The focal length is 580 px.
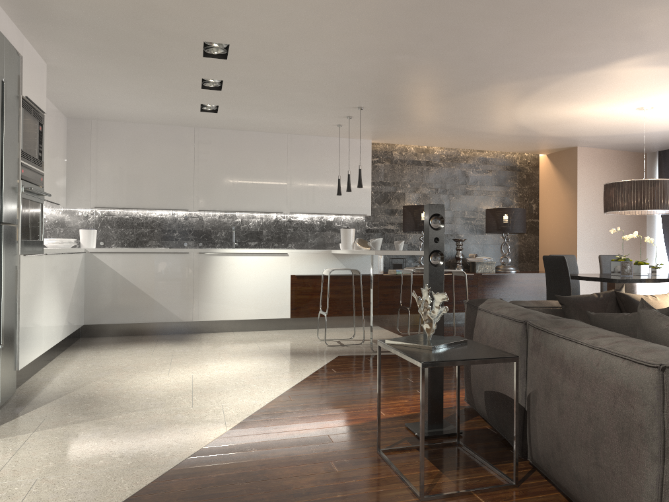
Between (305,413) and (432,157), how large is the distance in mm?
5623

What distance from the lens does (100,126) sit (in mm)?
7138

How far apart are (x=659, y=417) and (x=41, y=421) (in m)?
3.32

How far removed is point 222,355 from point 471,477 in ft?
11.5

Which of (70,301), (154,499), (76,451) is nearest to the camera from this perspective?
(154,499)

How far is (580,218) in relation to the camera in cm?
797

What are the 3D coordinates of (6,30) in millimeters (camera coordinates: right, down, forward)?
(-2081, -1416, 3950)

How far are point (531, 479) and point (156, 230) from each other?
609cm

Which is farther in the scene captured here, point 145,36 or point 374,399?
point 145,36

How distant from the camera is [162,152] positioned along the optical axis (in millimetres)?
7295

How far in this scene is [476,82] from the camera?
16.5 feet

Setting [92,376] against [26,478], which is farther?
[92,376]

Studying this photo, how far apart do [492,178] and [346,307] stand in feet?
10.4

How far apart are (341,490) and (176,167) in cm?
561

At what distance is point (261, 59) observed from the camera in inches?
182

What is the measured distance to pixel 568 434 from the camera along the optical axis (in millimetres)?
2123

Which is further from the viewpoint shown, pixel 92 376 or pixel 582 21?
pixel 92 376

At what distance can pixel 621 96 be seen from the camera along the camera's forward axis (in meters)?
5.31

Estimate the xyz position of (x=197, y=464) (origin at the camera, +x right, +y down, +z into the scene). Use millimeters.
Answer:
(-639, 1001, 2822)

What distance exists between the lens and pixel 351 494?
243 cm

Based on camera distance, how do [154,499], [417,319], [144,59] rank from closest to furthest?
1. [154,499]
2. [144,59]
3. [417,319]

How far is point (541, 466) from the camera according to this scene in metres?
2.48

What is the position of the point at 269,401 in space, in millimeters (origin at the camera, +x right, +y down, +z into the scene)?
(-423, 996, 3919)
